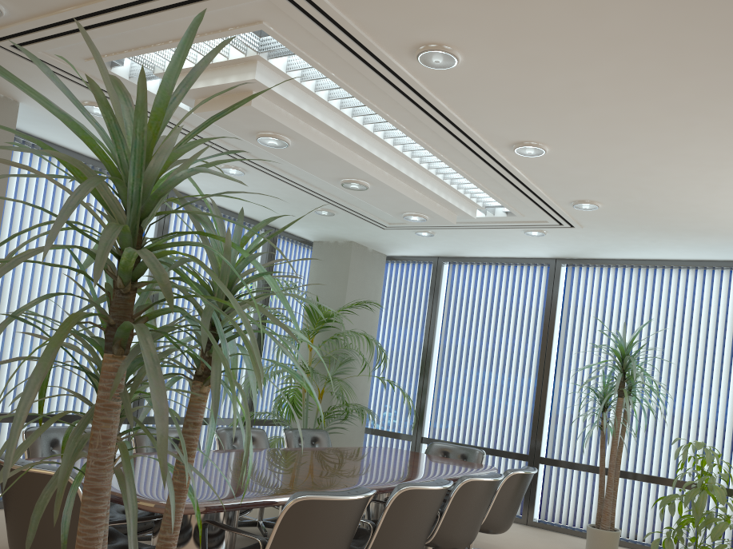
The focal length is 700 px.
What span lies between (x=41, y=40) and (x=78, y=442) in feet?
11.0

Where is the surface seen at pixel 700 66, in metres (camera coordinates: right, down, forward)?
(1.55, -0.96, 3.34)

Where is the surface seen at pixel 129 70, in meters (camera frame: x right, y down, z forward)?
(-1.43, -1.22, 4.43)

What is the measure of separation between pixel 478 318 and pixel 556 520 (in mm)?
2532

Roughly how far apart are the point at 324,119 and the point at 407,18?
1.25m

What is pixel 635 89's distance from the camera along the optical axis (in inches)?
144

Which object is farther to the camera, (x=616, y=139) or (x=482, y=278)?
(x=482, y=278)

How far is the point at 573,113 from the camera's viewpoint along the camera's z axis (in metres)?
4.05

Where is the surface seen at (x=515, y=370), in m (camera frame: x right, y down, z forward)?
(1.74, 1.12, 8.15)

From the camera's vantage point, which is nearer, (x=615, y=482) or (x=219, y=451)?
(x=219, y=451)

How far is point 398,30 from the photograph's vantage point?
3.40 meters

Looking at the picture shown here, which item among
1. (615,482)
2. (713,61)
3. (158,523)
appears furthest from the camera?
(615,482)

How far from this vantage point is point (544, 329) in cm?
797

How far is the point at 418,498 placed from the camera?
3.92m

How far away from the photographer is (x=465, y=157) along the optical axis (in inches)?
198

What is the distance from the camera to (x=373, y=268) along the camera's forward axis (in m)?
9.01

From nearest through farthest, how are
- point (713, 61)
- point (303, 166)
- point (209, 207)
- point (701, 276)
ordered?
point (209, 207) → point (713, 61) → point (303, 166) → point (701, 276)

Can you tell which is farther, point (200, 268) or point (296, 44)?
point (200, 268)

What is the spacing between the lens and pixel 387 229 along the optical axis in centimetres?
765

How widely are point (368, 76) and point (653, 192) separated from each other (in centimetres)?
256

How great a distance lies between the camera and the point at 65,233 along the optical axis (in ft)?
20.7

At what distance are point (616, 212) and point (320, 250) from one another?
396cm

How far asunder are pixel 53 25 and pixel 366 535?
11.3 feet
